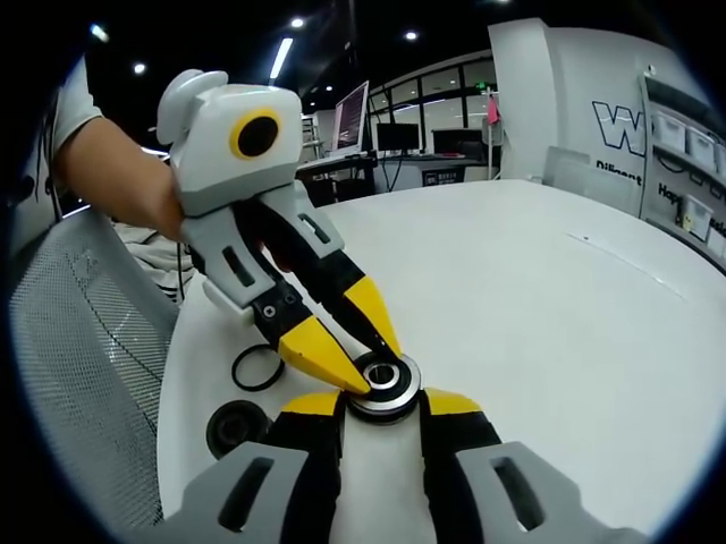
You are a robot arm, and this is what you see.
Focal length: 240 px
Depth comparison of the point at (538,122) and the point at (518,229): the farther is the point at (538,122).
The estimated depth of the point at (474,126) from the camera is 2785 millimeters.
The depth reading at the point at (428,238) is 327 millimeters.
